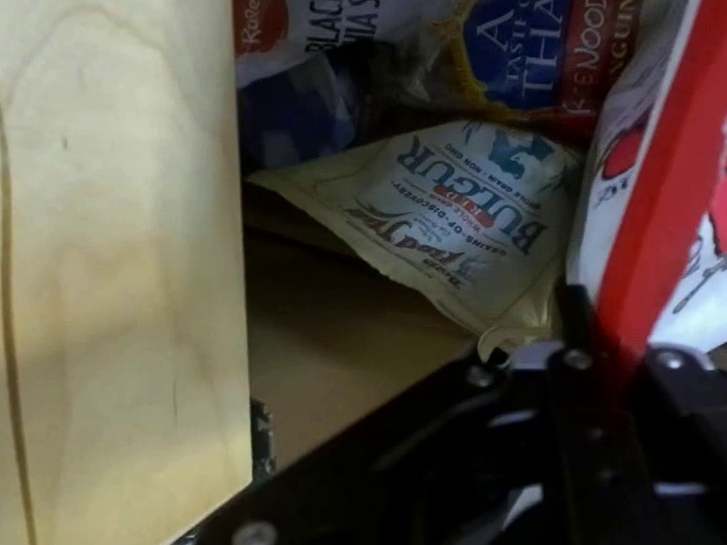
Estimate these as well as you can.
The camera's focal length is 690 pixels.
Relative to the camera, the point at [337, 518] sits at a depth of 0.091 m.
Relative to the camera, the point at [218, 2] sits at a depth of 0.186 m.
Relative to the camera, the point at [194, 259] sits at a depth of 0.206 m.
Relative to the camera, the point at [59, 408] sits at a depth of 0.193 m.
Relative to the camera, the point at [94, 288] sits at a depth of 0.188 m.
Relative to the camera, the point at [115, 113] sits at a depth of 0.175 m.
